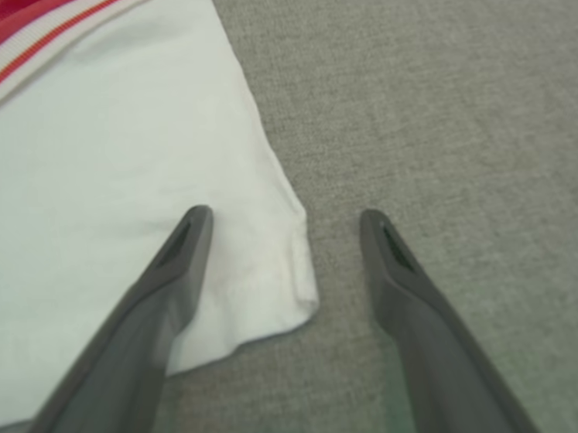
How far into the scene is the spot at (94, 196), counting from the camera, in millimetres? about 97 millimetres
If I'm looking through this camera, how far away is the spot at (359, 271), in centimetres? about 9.5 centimetres
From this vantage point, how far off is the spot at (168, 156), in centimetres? about 10.1 centimetres
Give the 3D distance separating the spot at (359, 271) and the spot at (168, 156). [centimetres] about 5.9 centimetres
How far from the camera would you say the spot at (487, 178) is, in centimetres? about 10.0 centimetres
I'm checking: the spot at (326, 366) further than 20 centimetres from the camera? nope
